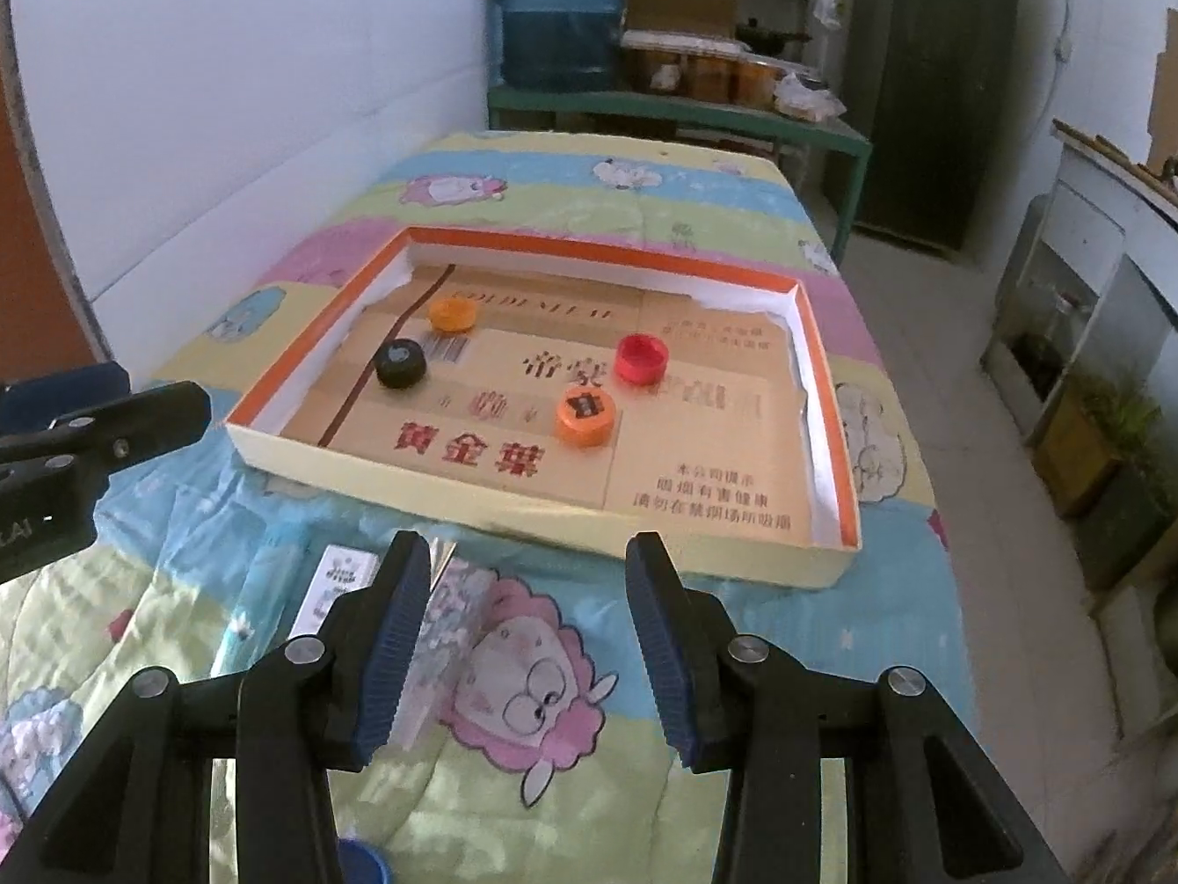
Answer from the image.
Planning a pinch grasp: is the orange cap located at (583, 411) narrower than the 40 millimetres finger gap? yes
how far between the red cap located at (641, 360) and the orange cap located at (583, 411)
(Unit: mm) roughly 60 millimetres
